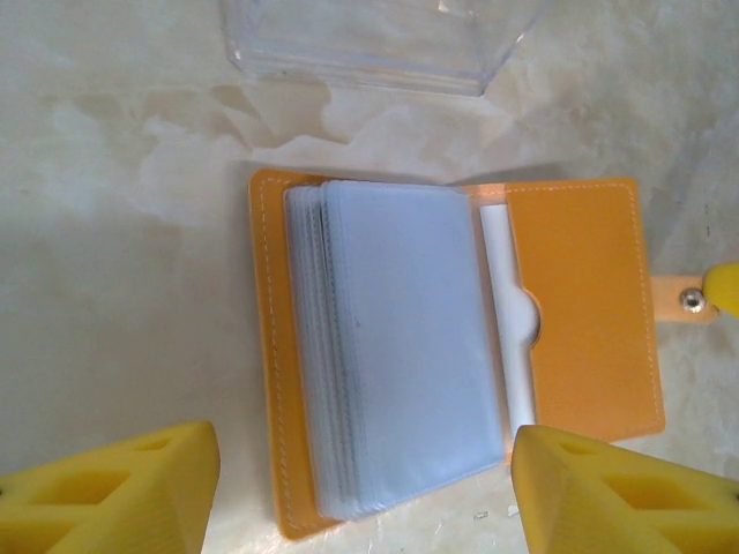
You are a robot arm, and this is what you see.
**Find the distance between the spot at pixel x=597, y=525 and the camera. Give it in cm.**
About 6.2cm from the camera.

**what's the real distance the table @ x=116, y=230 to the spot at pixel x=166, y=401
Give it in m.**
Close to 0.047m.

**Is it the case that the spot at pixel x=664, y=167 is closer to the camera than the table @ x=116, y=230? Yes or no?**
No.

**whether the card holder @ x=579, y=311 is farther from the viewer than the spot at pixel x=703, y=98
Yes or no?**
No.

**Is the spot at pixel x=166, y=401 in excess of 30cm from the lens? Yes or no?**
No.

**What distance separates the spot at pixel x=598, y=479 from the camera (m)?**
Its depth is about 0.068m.

